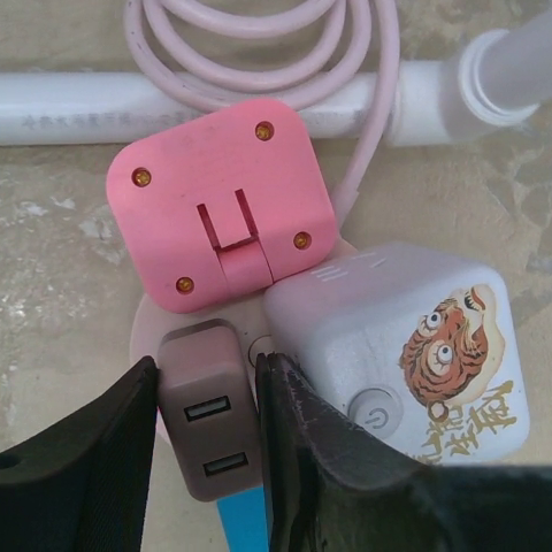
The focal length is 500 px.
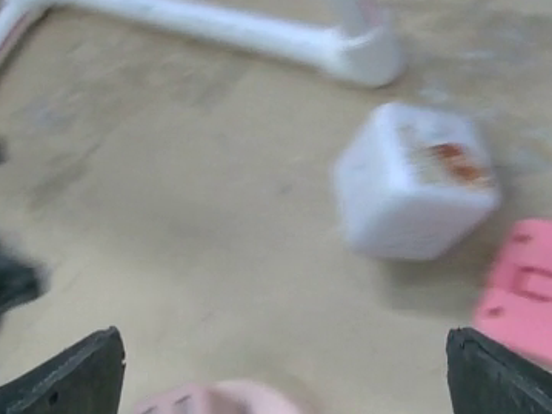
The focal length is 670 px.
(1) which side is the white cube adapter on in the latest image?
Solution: right
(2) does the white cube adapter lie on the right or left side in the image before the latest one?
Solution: right
